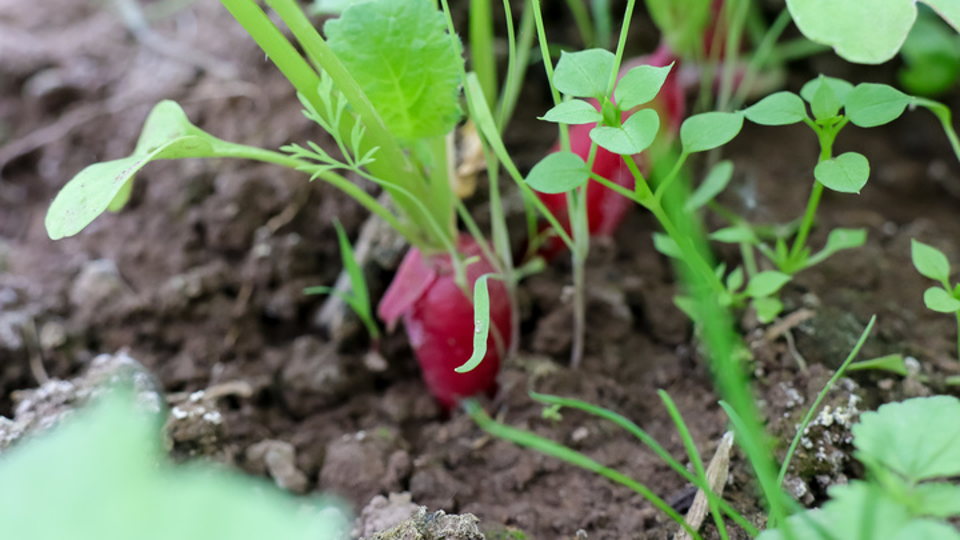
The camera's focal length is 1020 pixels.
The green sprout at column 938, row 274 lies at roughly 177 mm from the camera.
